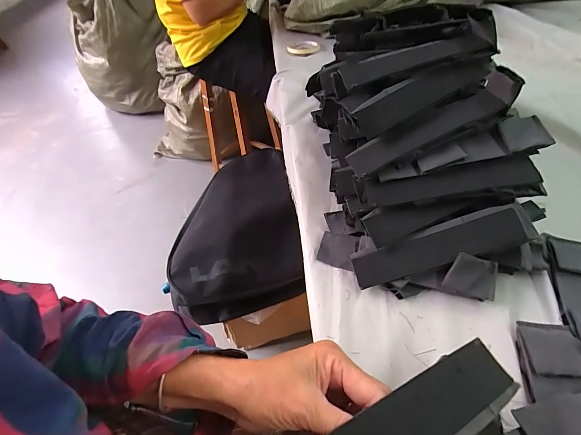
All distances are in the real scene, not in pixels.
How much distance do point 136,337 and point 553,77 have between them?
2.866 ft

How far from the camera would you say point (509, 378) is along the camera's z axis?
25.3cm

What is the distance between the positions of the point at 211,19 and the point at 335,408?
1228 mm

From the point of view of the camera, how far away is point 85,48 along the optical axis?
1980 millimetres

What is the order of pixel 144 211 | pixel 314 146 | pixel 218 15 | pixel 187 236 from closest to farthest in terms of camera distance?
pixel 314 146
pixel 187 236
pixel 218 15
pixel 144 211

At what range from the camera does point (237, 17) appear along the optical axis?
1123 mm

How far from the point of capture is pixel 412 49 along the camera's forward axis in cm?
41.8

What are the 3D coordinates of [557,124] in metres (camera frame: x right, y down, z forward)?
(0.433, -0.151, 0.525)

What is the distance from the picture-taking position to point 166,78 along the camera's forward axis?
1.641 m

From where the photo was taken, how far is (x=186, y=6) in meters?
1.001

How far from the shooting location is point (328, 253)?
416 millimetres

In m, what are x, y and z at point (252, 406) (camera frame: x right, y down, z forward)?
(-0.026, 0.128, 0.219)

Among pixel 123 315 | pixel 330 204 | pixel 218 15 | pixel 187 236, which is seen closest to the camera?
pixel 123 315

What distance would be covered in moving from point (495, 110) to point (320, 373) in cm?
35.2

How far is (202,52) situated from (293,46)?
0.366m

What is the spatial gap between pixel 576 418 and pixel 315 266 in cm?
26.6

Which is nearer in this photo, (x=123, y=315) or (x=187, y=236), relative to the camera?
(x=123, y=315)

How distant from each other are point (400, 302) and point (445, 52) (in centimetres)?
31.4

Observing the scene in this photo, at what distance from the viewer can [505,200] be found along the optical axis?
1.231 feet

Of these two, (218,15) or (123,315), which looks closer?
(123,315)

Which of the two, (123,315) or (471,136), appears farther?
(471,136)

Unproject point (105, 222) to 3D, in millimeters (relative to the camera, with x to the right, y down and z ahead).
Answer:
(-953, 28, 1670)

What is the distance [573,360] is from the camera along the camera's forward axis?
0.973 ft
